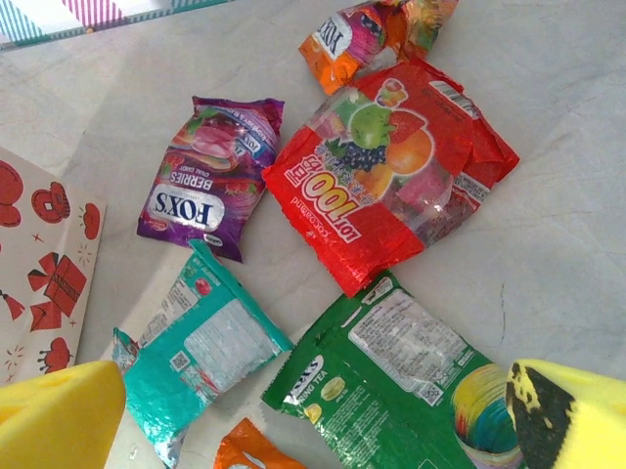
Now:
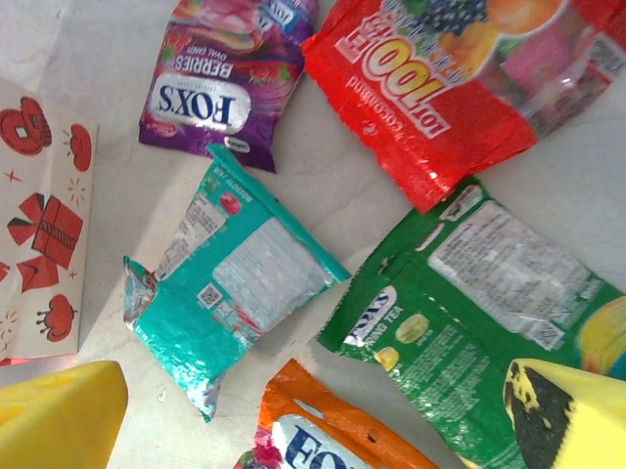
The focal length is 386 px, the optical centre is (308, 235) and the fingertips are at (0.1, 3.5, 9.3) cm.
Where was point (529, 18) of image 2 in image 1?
[411, 164]
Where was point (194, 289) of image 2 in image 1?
[168, 355]
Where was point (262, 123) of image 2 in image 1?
[232, 225]
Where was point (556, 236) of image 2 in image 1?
[447, 317]
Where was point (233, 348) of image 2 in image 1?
[195, 405]
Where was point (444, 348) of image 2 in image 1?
[355, 404]
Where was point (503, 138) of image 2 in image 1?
[397, 244]
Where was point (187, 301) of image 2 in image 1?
[161, 365]
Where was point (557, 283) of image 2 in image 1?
[440, 353]
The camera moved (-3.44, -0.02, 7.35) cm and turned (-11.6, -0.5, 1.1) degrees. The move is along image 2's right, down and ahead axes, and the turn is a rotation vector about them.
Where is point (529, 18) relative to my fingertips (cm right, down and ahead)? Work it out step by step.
Match in image 1: (411, 164)
Lens distortion: small
Corrected for the turn = (411, 164) rotated by (11.6, 0.5, -1.1) degrees = (419, 76)
Parallax in x = 419 − 529 = -110 px
Pixels from centre = 419 − 308 = 111 px
Depth = (focal length × move right − pixels from centre × move ahead) / parallax = (386 × (-3.44) − 111 × 7.35) / (-110) = (-1327.84 − 815.85) / (-110) = -2143.69 / (-110) = 19.5 cm
Right of the camera ≈ 11.3 cm
Down from the camera ≈ -11.2 cm
From the fingertips = (right, down, depth) − fingertips = (11.3, -11.2, 19.5) − (0.1, 3.5, 9.3) = (11.2, -14.7, 10.2) cm
Is that point where the fingertips would close? no
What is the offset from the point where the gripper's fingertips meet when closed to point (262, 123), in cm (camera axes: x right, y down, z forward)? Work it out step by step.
Match in image 1: (232, 225)
Lens distortion: small
Corrected for the turn = (232, 225) rotated by (11.6, 0.5, -1.1) degrees = (233, 147)
Parallax in x = 233 − 262 = -29 px
Pixels from centre = 233 − 308 = -75 px
Depth = (focal length × move right − pixels from centre × move ahead) / parallax = (386 × (-3.44) − (-75) × 7.35) / (-29) = (-1327.84 − (-551.25)) / (-29) = -776.59 / (-29) = 26.8 cm
Right of the camera = (x − centre x) × depth / focal length = (262 − 308) × 26.8 / 386 = -3.2 cm
Down from the camera = (y − centre y) × depth / focal length = (123 − 235) × 26.8 / 386 = -7.8 cm
From the fingertips = (right, down, depth) − fingertips = (-3.2, -7.8, 26.8) − (0.1, 3.5, 9.3) = (-3.3, -11.3, 17.5) cm
Is that point where the fingertips would close? no
